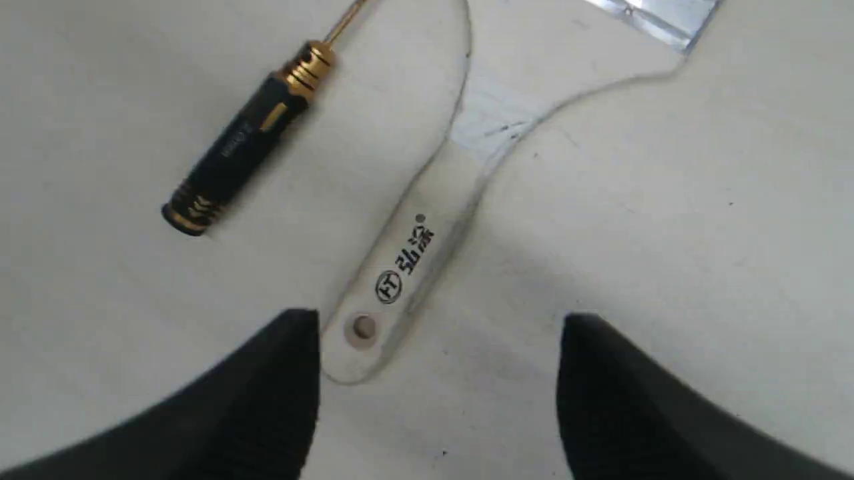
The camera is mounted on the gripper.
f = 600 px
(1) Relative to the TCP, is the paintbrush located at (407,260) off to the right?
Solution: No
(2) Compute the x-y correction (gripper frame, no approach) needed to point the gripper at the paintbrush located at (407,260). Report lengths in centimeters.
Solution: You'd move 1.1 cm left and 2.5 cm down.
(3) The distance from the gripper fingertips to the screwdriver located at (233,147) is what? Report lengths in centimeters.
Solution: approx 14.0 cm
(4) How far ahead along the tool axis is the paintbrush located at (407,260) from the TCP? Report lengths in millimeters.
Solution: 101 mm in the pointing direction.
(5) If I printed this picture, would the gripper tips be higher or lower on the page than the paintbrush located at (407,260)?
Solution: The gripper tips are lower in the picture.
